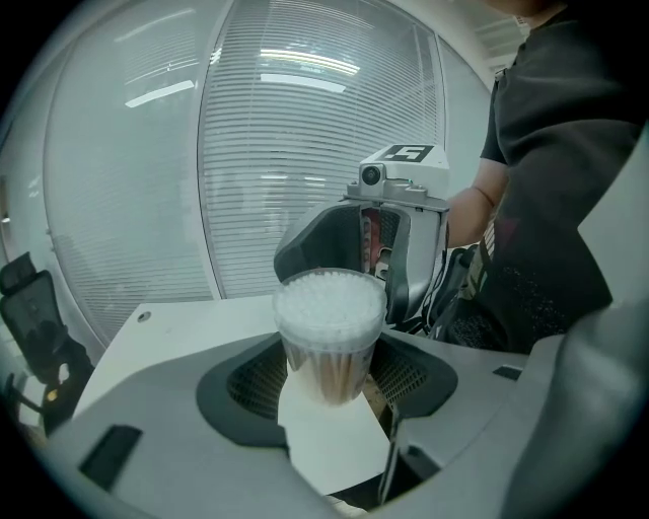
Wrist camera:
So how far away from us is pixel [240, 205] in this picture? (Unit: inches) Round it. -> ~18 in.
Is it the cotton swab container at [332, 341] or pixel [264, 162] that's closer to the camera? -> The cotton swab container at [332, 341].
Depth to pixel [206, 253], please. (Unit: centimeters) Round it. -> ~45 cm.
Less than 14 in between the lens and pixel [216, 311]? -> No.
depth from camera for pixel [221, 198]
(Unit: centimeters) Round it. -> ~42 cm.
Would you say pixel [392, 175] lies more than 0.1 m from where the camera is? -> Yes.
